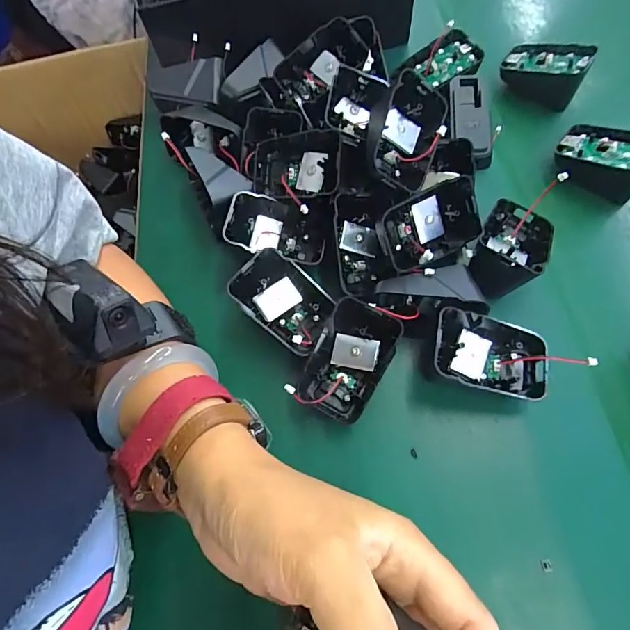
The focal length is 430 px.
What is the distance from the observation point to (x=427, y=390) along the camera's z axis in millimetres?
277

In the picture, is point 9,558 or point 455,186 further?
point 455,186

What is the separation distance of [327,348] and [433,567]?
13.4 centimetres

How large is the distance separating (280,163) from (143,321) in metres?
0.174

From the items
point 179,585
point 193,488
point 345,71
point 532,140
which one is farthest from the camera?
point 532,140

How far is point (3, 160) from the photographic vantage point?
0.592 ft

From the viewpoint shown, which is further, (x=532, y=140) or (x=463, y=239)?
(x=532, y=140)

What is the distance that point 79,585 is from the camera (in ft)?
0.529

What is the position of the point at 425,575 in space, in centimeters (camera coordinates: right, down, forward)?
(4.2, 9.8, 16.1)

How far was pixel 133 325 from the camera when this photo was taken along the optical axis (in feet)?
0.663

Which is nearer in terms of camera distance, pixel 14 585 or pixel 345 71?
pixel 14 585

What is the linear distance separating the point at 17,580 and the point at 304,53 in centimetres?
37.1

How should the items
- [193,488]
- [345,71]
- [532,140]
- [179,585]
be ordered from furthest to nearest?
1. [532,140]
2. [345,71]
3. [179,585]
4. [193,488]

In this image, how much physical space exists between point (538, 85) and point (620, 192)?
0.122 metres

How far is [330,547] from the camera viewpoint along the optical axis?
0.138 meters

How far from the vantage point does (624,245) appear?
0.318 m

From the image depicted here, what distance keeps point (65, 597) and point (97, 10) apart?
2.712 ft

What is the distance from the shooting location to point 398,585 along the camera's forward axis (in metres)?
0.164

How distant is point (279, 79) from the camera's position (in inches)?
13.53

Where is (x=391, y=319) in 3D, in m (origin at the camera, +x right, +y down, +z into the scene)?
(0.045, 0.003, 0.250)

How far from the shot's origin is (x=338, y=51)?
1.094 feet

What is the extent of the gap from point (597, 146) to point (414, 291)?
8.18 inches

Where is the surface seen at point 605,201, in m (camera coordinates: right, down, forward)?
(0.225, -0.088, 0.331)
